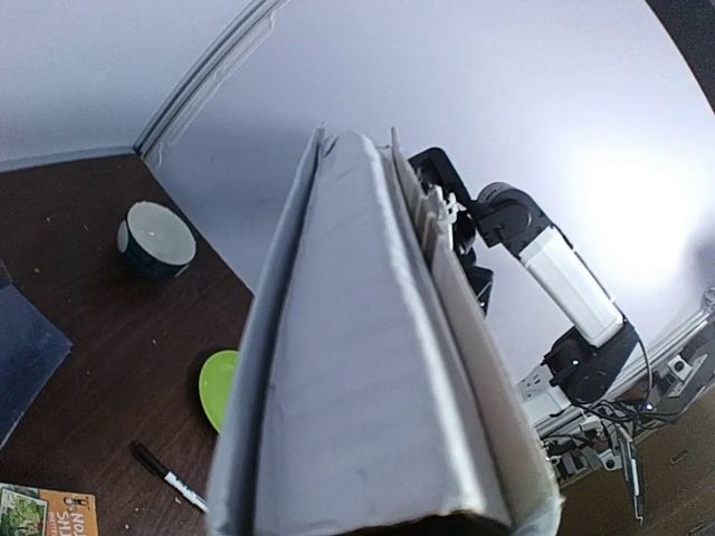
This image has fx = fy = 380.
Query: If I'm looking through this camera, how far away is the spot at 432,46? In millimetres, please.
Result: Approx. 539 mm.
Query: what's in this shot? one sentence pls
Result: A pale, open-sided long object fills the middle of the view, with a dark wood-look table holding a cup, a green dish, a marker and a printed booklet or box on the left, and a black and white robot arm against a white wall on the right.
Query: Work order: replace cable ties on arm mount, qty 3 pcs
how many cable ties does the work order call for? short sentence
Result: It calls for 3 pcs.
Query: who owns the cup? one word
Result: Unknown
Query: Estimate the distance from the camera to the spot at 448,160. In millimetres, please.
Result: Approx. 362 mm.
Query: Which is at less depth: the dark cup at pixel 155,237 or the spot at 616,261?
Result: The dark cup at pixel 155,237.
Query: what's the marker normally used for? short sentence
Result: It's normally used for writing or drawing.
Query: How far apart, point to point, are the spot at 156,162 and the dark cup at pixel 155,237? In millimetres, please.
Result: Approx. 331 mm.
